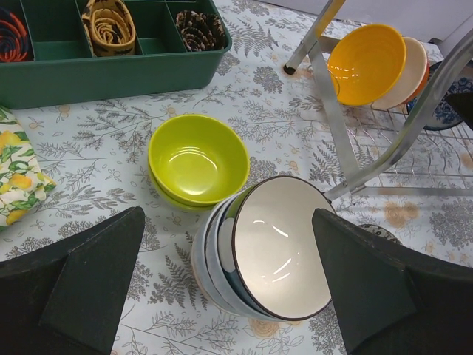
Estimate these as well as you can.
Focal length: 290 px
- lateral offset of the yellow bowl @ (366,62) from the gripper fingers? No need to be exact.
- Right 218 millimeters
- Going 300 millimeters along the direction the fingers point: short of the yellow bowl @ (366,62) still? Return a boolean.
- True
- How far sideways must you move the gripper to be aligned with the lime-green bowl @ (197,157)? No need to be exact.
- Left 41 millimeters
- How long is a straight line from the fingertips to the beige bowl @ (409,80)? No need to be exact.
- About 439 millimeters
